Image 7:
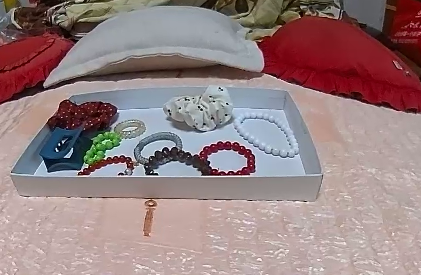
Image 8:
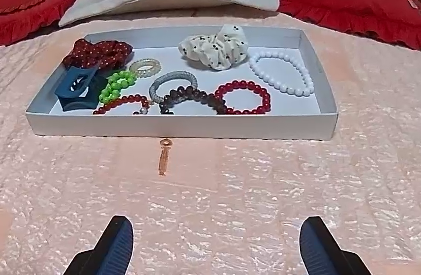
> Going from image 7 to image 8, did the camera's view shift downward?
Yes.
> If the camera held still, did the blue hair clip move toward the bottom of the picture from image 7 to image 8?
No.
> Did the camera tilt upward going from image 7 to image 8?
No.
